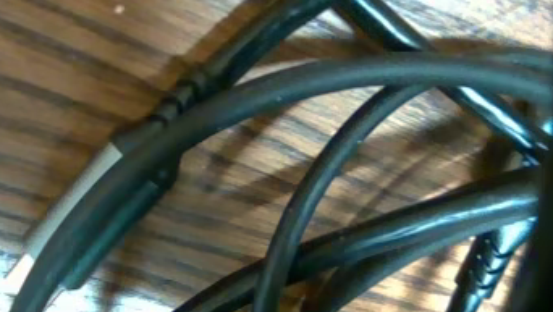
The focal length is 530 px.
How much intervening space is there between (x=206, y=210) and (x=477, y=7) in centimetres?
5.4

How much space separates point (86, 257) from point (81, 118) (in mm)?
22

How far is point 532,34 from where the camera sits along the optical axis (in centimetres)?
8.7

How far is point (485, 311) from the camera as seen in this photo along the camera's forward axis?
0.352 feet

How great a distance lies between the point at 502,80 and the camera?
0.260 feet

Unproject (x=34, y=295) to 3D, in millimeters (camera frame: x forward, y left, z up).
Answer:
(83, 38, -22)

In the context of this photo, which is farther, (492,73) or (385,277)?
(385,277)

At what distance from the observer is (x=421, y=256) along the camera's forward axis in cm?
9.2

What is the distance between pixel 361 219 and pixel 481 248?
0.079 ft

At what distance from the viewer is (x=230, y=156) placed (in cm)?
8.5

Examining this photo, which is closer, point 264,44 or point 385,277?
point 264,44

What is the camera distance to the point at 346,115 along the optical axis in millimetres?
86

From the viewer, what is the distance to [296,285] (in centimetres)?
9.8

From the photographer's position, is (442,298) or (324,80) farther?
(442,298)

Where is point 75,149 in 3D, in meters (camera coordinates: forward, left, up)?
(0.079, 0.030, 0.001)

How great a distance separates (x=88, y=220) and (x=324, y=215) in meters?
0.039

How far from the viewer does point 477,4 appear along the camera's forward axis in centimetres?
8.3

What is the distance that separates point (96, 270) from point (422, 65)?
0.062 metres

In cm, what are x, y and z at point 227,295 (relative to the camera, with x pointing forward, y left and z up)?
(8.8, 0.8, -2.3)

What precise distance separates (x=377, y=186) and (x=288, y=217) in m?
0.018

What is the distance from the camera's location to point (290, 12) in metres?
0.075
